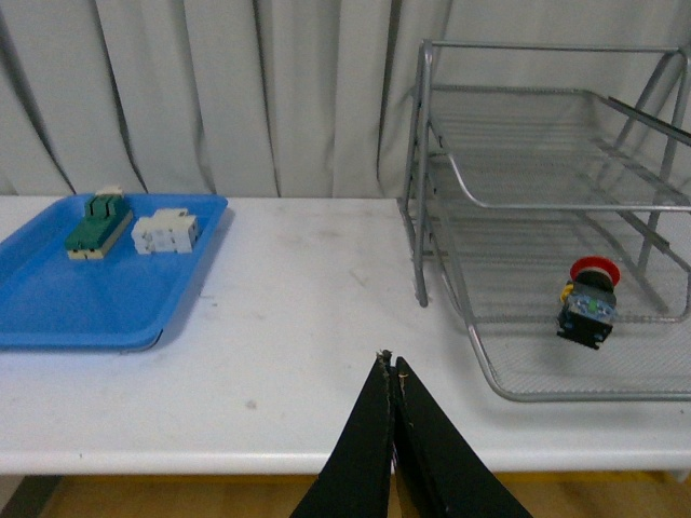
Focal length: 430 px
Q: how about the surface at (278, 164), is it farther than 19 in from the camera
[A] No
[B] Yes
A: [B]
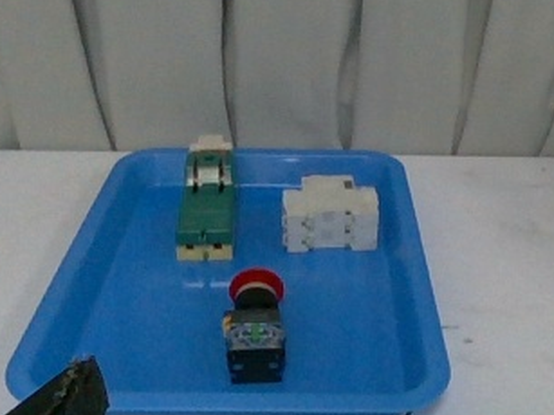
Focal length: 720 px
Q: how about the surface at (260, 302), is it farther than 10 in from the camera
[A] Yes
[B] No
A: [A]
